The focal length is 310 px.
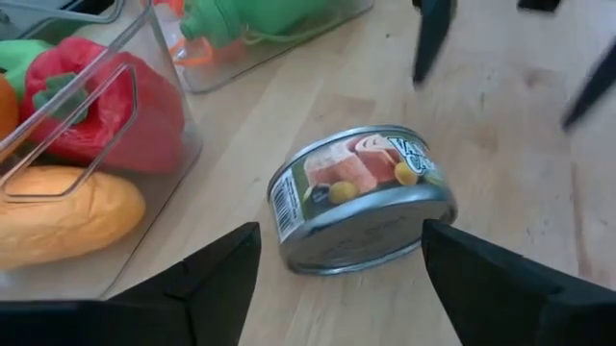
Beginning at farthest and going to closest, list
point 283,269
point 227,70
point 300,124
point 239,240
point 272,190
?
point 227,70
point 300,124
point 283,269
point 272,190
point 239,240

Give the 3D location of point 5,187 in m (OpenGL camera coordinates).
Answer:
(-0.137, -0.005, -0.138)

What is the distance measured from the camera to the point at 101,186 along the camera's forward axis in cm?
16.9

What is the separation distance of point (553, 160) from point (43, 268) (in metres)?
0.335

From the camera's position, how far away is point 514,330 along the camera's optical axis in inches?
2.53

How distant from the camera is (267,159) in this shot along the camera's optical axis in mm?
226

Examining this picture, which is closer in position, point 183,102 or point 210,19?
point 183,102

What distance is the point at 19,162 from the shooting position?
0.127m

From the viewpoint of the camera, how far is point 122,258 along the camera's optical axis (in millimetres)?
190

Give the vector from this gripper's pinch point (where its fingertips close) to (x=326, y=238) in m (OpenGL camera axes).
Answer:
(-0.003, -0.008, -0.024)

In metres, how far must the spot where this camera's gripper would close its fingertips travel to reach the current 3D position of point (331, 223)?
0.015

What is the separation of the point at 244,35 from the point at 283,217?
0.678ft

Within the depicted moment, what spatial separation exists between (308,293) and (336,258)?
3.1 cm

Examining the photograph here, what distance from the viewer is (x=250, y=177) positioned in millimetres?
218

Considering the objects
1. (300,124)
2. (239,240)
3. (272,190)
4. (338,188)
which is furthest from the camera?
(300,124)

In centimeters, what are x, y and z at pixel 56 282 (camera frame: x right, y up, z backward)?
(-15.2, -6.3, -18.4)

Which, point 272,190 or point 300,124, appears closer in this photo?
point 272,190

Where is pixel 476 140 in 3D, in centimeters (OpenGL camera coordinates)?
(11.9, 2.6, -22.1)

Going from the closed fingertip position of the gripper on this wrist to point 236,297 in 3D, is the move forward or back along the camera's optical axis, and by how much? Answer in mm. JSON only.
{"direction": "back", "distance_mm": 27}

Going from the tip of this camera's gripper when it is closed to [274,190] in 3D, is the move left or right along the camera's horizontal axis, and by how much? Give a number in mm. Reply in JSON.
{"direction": "left", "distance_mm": 27}

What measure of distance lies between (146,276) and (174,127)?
3.67 inches

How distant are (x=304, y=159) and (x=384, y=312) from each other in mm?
93

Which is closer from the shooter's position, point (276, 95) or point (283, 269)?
point (283, 269)

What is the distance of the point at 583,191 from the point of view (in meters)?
0.193

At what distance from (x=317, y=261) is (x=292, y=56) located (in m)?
0.209

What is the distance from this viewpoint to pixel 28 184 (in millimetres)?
147

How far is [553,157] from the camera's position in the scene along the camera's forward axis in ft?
0.685
